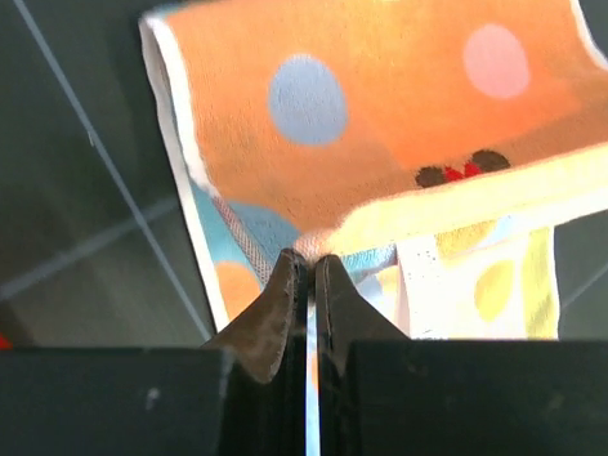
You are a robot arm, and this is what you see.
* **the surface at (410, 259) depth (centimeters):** 15.6
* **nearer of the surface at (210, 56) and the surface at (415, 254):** surface at (415, 254)
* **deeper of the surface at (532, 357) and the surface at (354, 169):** surface at (354, 169)
